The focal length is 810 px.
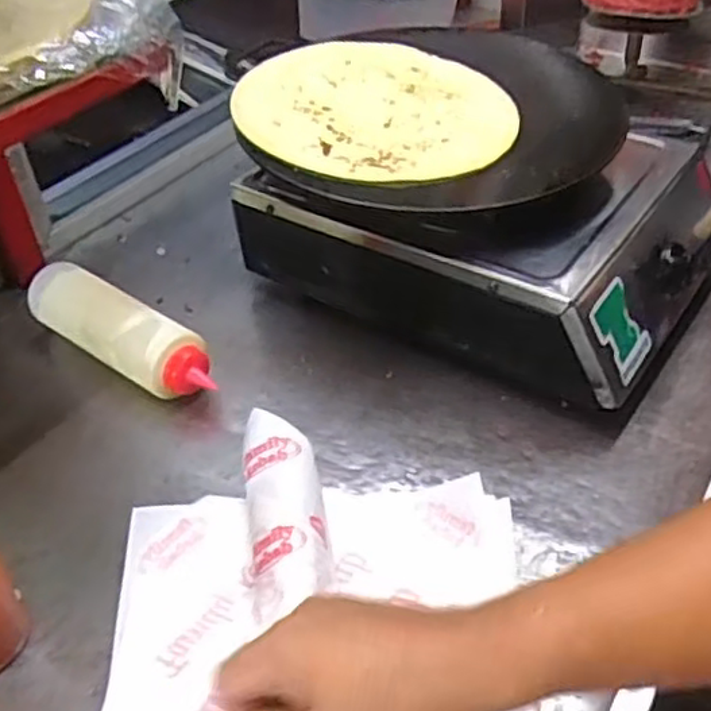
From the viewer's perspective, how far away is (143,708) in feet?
1.594

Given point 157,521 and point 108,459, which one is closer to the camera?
point 157,521

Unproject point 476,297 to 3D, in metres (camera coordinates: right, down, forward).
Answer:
(0.095, -0.045, 0.629)

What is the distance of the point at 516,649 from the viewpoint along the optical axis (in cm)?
35.1

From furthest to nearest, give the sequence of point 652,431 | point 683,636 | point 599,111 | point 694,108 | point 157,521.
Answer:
point 694,108, point 599,111, point 652,431, point 157,521, point 683,636

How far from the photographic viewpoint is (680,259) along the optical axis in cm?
66.3

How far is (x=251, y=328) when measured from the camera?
0.772 m

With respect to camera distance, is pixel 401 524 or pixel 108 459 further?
pixel 108 459

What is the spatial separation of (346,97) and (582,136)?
0.725 feet

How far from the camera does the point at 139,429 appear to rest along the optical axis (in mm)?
677

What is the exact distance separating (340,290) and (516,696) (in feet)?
1.406

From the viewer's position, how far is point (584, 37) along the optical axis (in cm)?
111.6

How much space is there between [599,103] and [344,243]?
0.874 feet

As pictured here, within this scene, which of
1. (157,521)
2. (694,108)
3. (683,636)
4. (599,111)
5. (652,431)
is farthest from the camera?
(694,108)

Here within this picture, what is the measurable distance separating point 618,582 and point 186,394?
41.8 cm

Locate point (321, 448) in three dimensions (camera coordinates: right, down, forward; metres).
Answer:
(-0.026, 0.074, 0.647)

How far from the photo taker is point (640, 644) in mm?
356

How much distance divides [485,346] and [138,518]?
11.52 inches

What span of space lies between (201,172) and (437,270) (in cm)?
42.0

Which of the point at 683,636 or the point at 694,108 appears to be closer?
the point at 683,636

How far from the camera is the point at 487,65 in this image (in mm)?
780

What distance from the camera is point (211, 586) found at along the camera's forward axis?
1.779 ft

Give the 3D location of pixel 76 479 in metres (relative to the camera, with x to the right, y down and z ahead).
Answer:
(-0.216, 0.097, 0.646)
